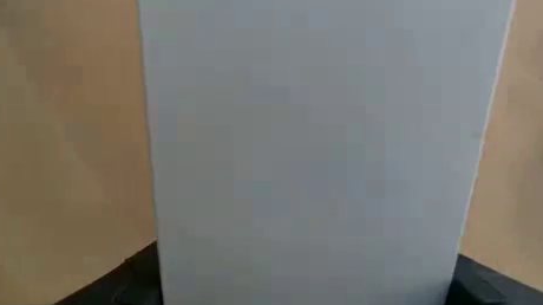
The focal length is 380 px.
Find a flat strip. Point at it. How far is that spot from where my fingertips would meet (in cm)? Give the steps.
Where the fingertips would meet: at (290, 232), depth ≈ 10.9 cm
Flat strip: at (312, 189), depth ≈ 5.8 cm
Forward = object depth - fingertip depth = 5.8 - 10.9 = -5.1 cm
Right of the fingertips ≈ -0.2 cm
Down from the fingertips ≈ -1.5 cm
Total distance = sqrt(forward^2 + right^2 + down^2) = sqrt((-5.1)^2 + (-0.2)^2 + (-1.5)^2) = 5.3 cm
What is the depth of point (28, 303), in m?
0.13
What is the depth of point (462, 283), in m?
0.07
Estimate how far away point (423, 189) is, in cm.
5.8
